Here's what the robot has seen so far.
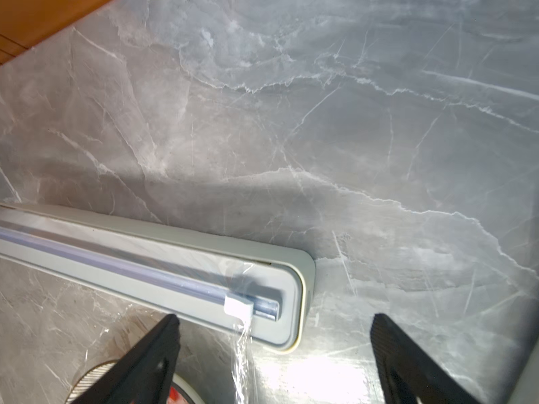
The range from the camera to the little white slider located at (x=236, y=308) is 0.151 m.
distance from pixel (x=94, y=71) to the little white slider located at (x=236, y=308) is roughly 0.348 m
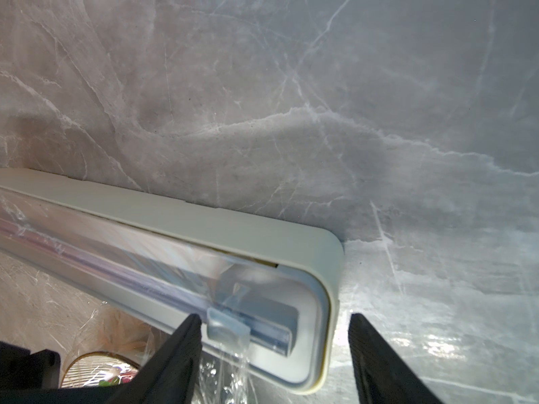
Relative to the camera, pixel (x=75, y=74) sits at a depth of 0.216 m.
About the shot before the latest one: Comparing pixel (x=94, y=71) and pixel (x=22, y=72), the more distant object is pixel (x=22, y=72).
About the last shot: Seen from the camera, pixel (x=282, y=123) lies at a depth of 0.145 m.
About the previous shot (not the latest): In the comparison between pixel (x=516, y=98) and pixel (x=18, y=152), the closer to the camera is pixel (x=516, y=98).
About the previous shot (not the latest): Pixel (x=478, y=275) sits 0.161 m from the camera.
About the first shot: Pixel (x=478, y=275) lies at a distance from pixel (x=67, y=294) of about 0.437 m.
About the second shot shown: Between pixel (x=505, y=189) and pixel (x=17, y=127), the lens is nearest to pixel (x=505, y=189).
